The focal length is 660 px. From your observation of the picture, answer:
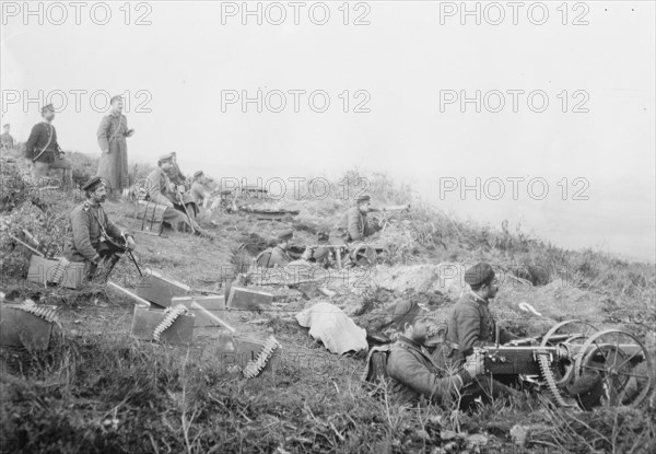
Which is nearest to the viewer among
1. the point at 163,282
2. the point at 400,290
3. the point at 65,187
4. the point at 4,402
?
the point at 4,402

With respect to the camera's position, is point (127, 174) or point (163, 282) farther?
point (127, 174)

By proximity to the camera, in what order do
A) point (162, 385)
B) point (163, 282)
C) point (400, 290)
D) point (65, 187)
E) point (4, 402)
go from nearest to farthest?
point (4, 402)
point (162, 385)
point (163, 282)
point (400, 290)
point (65, 187)

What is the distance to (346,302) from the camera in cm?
827

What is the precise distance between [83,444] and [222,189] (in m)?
14.2

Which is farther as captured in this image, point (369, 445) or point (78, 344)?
point (78, 344)

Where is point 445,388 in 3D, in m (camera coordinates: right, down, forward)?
(0.87, 1.20, 4.91)

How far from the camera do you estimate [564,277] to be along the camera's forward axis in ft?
33.6

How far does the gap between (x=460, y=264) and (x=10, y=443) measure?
7.40m

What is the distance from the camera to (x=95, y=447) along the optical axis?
4.00m

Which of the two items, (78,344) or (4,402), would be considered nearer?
(4,402)

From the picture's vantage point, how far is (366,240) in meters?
12.6

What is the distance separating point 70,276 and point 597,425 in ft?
17.4

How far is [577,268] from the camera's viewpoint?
36.0 feet

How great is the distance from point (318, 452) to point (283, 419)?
40 centimetres

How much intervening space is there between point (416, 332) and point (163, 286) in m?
2.96

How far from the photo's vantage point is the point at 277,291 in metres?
9.09

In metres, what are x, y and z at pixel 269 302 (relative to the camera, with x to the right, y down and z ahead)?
(-0.70, 0.90, 7.91)

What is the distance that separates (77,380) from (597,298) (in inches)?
266

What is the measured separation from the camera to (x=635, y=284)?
10305 mm

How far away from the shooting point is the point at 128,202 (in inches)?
502

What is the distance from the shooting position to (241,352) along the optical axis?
573 centimetres

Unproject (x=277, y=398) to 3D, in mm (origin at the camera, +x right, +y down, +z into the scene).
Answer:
(-387, 1306, 5055)
